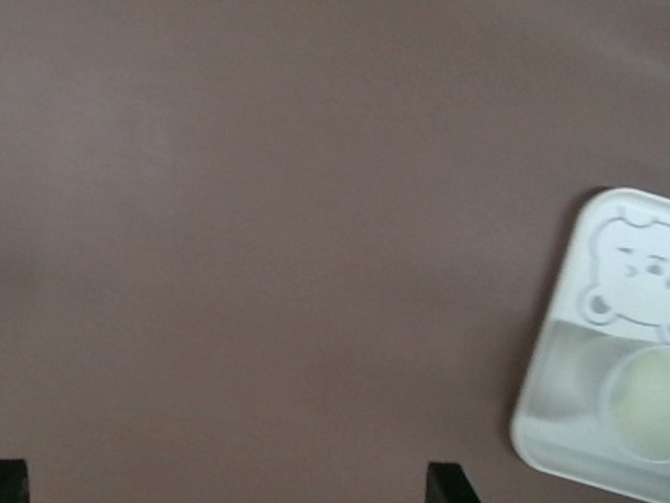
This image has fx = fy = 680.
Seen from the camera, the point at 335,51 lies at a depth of 50.5 cm.
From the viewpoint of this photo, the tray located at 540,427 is 52.2 cm away.
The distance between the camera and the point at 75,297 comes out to 50.6 cm.
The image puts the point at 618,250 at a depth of 52.2 cm.
